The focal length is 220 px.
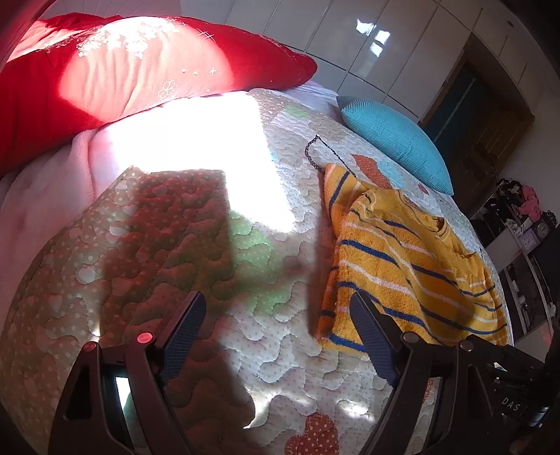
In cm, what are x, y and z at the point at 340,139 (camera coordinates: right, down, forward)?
(13.8, -20.9, 42.7)

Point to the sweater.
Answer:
(403, 266)

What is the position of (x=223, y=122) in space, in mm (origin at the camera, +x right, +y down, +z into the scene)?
(-85, -177, 301)

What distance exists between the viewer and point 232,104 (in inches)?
14.18

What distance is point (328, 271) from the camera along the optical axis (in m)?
0.192

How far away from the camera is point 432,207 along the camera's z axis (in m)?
0.442

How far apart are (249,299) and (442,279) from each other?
204 millimetres

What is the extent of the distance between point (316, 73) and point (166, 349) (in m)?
2.170

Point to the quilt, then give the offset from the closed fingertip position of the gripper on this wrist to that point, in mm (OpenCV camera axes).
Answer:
[196,140], offset (-103, -155, 113)

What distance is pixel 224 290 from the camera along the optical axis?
5.61 inches

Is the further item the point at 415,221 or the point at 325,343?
the point at 415,221

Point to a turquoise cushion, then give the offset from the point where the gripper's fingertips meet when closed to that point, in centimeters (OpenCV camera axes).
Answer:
(399, 140), offset (33.5, -29.2, 35.2)

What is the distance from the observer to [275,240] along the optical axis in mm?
190

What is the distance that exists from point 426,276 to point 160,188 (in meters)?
0.281

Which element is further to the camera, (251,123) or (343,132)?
(343,132)

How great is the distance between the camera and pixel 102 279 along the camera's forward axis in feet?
0.339

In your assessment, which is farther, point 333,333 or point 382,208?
point 382,208

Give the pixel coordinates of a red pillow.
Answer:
(123, 70)

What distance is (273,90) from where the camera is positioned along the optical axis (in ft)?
1.860

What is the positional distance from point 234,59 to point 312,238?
0.382 metres

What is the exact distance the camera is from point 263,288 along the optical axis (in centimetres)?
15.5
